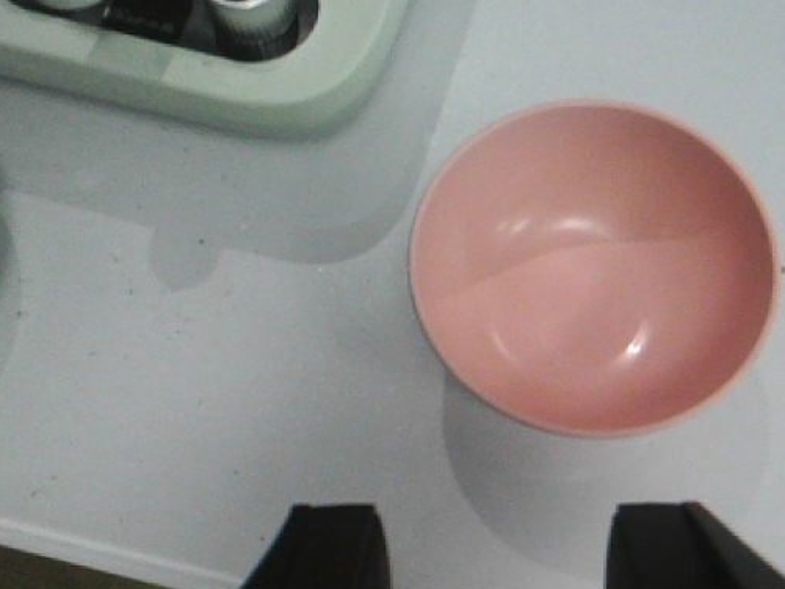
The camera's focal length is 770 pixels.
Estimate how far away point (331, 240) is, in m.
0.350
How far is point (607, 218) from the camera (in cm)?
34.3
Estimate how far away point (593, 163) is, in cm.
33.6
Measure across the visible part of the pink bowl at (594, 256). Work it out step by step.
Physical size ~ 13.6 cm
Edges: (442, 169), (743, 370)
Size in the image = sqrt((743 - 442)**2 + (370 - 169)**2) = 362 px
